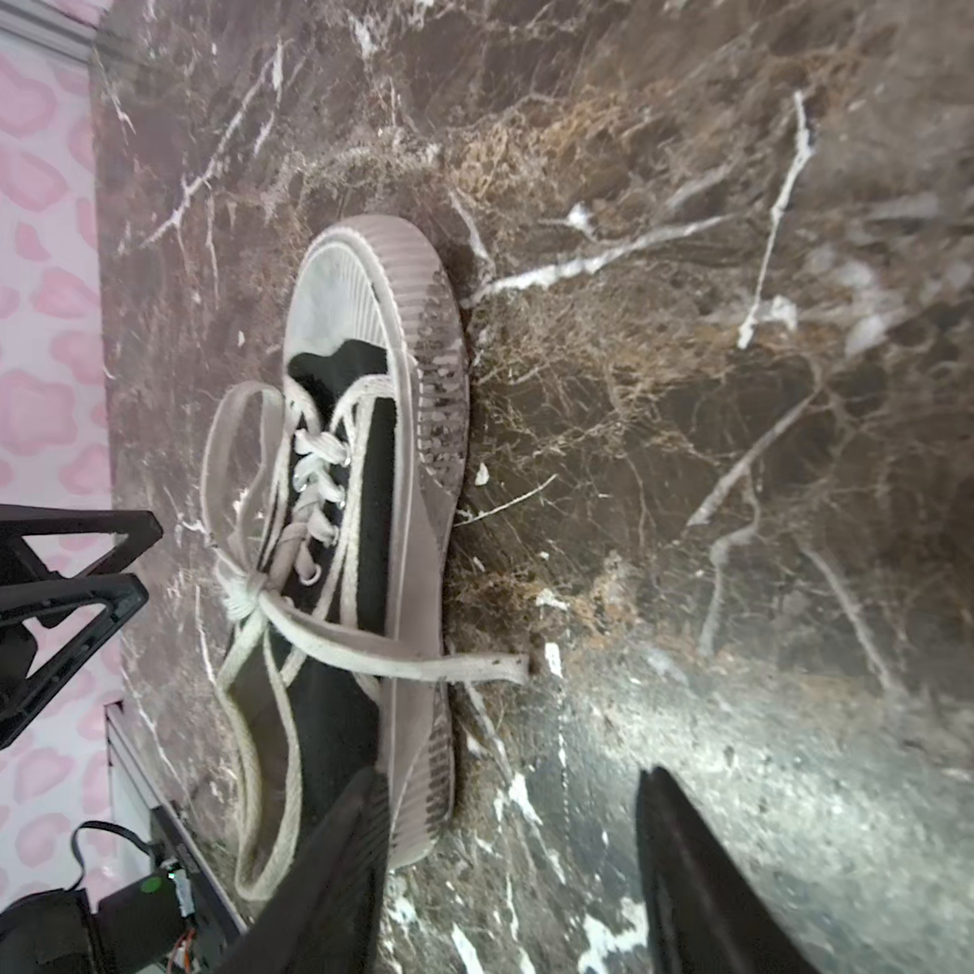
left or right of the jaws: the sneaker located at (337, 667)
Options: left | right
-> left
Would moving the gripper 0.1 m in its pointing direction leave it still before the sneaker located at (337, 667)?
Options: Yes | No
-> No
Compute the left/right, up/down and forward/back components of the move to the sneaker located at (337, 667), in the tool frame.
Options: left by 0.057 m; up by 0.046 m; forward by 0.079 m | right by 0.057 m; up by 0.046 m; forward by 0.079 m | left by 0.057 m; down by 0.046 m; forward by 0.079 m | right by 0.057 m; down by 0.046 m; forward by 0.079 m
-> left by 0.057 m; down by 0.046 m; forward by 0.079 m
